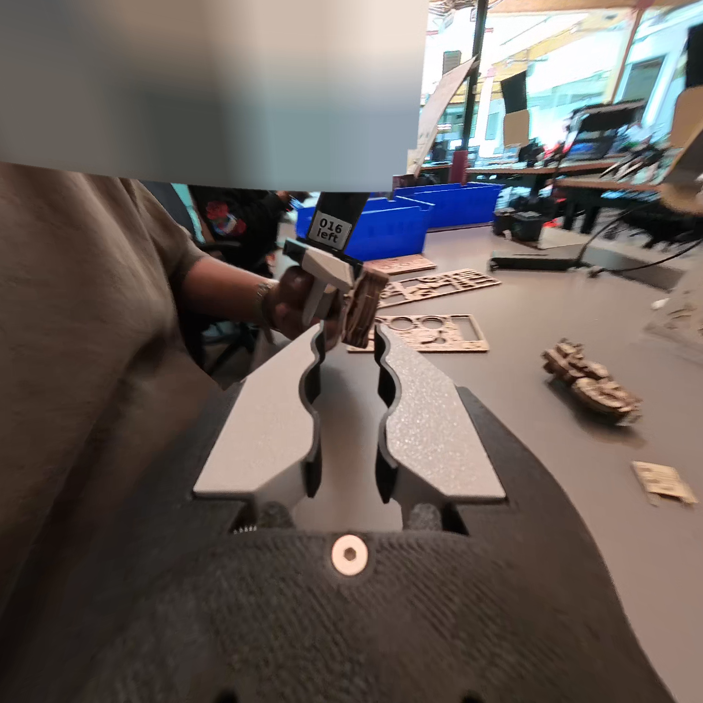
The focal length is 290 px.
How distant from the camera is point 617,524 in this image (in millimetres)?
180

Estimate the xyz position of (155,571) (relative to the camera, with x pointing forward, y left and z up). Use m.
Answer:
(0.051, 0.034, -0.038)

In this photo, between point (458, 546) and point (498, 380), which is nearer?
point (458, 546)

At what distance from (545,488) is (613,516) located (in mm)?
185

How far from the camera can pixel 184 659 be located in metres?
0.039

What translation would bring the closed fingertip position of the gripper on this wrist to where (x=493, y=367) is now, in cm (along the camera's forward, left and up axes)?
(16.5, -15.3, -3.2)

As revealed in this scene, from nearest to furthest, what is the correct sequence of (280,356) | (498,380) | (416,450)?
(416,450), (280,356), (498,380)

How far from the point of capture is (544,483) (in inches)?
2.58

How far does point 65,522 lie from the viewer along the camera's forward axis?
154 millimetres

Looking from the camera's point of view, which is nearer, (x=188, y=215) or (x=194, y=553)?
(x=194, y=553)

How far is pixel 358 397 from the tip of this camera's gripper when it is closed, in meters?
0.151

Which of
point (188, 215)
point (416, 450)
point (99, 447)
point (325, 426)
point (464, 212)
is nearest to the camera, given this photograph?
point (416, 450)

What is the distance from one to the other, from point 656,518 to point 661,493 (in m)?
0.020

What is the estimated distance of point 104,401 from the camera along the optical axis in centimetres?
17.1

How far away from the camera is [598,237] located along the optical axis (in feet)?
2.324

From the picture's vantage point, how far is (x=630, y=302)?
419mm

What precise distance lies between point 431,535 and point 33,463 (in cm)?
17.6

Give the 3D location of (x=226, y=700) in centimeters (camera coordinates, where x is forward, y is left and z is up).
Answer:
(3.8, 1.6, -4.5)

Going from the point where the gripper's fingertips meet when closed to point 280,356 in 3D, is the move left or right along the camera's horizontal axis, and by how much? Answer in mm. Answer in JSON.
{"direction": "left", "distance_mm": 26}

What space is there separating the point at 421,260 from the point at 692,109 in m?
1.755

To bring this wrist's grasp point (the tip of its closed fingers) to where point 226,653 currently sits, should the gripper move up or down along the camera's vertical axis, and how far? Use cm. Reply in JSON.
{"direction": "down", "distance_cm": 5.5}

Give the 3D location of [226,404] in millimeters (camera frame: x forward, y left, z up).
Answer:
(86, 36, -15)

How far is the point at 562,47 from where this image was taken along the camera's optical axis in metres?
4.720

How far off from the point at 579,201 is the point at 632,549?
247.8cm

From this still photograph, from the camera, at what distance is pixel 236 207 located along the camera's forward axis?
108.8 cm

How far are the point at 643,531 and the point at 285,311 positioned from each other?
0.298 meters

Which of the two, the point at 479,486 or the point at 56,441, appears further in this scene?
the point at 56,441
